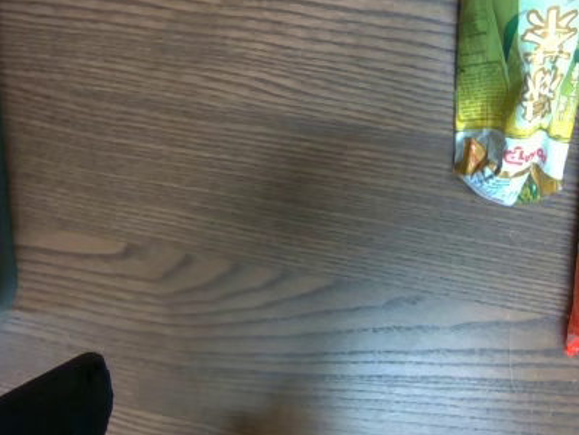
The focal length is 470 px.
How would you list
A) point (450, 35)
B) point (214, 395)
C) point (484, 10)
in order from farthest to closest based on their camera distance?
point (214, 395) → point (450, 35) → point (484, 10)

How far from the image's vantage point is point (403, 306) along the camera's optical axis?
0.274 m

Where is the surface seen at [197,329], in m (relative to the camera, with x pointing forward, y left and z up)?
(0.316, 0.059, -0.073)

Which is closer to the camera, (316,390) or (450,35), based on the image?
(450,35)

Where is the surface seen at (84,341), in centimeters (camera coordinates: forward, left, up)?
(34.2, 13.9, -8.5)

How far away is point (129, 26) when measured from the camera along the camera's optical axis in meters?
0.277

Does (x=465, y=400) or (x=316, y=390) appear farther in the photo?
(x=316, y=390)

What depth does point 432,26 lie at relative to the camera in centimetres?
23.3

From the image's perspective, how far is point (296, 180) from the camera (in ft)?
0.896

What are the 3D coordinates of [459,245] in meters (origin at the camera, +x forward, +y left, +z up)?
(0.257, -0.096, -0.016)

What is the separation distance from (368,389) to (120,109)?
0.228 meters

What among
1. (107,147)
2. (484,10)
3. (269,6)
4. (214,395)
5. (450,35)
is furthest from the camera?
(214,395)

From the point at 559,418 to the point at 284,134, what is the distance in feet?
0.775

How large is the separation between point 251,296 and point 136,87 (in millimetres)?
141

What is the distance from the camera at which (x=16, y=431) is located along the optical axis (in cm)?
7.8

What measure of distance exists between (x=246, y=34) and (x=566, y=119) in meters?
0.169

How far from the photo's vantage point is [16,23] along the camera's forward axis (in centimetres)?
29.6

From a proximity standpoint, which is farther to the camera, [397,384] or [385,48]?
[397,384]

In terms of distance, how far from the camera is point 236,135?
27.6 centimetres

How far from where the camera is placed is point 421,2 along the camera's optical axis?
23.2cm

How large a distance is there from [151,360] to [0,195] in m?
0.142

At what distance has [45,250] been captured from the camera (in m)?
0.331

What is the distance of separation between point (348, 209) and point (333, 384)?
116mm
